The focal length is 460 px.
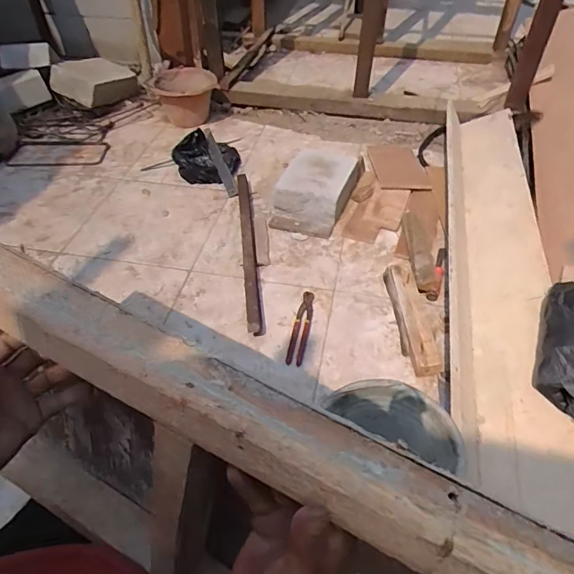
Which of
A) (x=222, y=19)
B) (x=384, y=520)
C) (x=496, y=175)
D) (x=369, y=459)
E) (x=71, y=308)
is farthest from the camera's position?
(x=222, y=19)

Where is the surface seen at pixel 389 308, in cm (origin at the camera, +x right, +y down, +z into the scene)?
(25.8, 5.5, 115.1)

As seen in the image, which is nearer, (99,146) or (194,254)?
(194,254)

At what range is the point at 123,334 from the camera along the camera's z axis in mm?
377

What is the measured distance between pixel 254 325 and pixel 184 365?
2.299 ft

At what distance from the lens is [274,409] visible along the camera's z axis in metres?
0.349

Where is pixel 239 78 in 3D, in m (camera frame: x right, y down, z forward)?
(-0.208, -0.913, 2.009)

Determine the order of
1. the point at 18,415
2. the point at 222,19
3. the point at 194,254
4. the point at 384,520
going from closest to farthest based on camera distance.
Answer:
1. the point at 384,520
2. the point at 18,415
3. the point at 194,254
4. the point at 222,19

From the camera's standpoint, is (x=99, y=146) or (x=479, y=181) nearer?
(x=479, y=181)

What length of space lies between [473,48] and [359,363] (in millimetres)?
1946

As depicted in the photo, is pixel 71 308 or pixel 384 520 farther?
pixel 71 308

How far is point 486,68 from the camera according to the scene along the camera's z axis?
2175 mm

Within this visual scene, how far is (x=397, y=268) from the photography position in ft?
3.945

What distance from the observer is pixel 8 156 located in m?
1.596

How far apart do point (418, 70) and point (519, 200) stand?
113.5 cm

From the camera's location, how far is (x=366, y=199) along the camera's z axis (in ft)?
4.733

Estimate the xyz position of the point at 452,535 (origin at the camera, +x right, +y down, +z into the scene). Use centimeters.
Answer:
(10.6, 15.9, 29.5)

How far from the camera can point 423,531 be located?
0.962 ft

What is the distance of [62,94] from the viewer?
182.0cm

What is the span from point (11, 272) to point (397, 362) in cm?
82.9

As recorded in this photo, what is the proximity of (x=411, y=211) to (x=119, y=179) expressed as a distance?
97.5cm

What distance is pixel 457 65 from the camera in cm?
216.7

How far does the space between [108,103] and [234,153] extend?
2.140 feet
